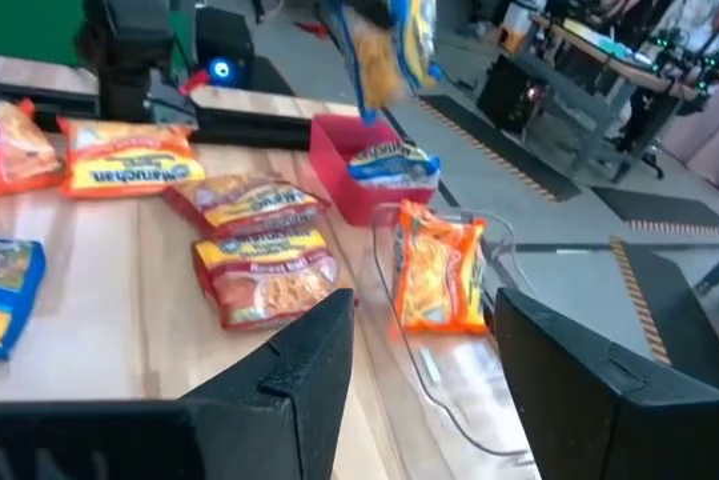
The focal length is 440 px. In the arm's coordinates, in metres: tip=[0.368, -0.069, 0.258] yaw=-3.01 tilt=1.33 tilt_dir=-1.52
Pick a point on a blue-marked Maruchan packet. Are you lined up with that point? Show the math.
Blue-marked Maruchan packet: pixel (7, 260)
Where the gripper would land if it went straight down: below the picture
Offset right in the picture ≈ -0.263 m
Offset up in the picture ≈ 0.190 m
Picture right, in the arm's axes = (cos(yaw), sin(yaw)) = (cos(-3.01), sin(-3.01)) = (-0.991, -0.131)
Picture up, in the arm's axes = (-sin(yaw), cos(yaw)) = (0.131, -0.991)
Move = offset right × picture right + offset up × picture up = -0.263 × (-0.991, -0.131) + 0.190 × (0.131, -0.991) = (0.286, -0.154) m
Goal = tip + move = (0.368, -0.069) + (0.286, -0.154) = (0.654, -0.223) m
Length of the move = √(0.286² + (-0.154)²) = 0.325 m
Lined up (within 0.02 m)? 0.325 ≥ 0.02, so no
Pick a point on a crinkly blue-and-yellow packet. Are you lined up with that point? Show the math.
Crinkly blue-and-yellow packet: pixel (392, 66)
Where the gripper would land if it went straight down: below the picture
Offset right in the picture ≈ -0.002 m
Offset up in the picture ≈ 0.363 m
Picture right, in the arm's axes = (cos(yaw), sin(yaw)) = (cos(-3.01), sin(-3.01)) = (-0.991, -0.131)
Picture up, in the arm's axes = (-sin(yaw), cos(yaw)) = (0.131, -0.991)
Move = offset right × picture right + offset up × picture up = -0.002 × (-0.991, -0.131) + 0.363 × (0.131, -0.991) = (0.050, -0.359) m
Goal = tip + move = (0.368, -0.069) + (0.050, -0.359) = (0.418, -0.428) m
Length of the move = √(0.050² + (-0.359)²) = 0.362 m
Lined up (within 0.02 m)? 0.362 ≥ 0.02, so no
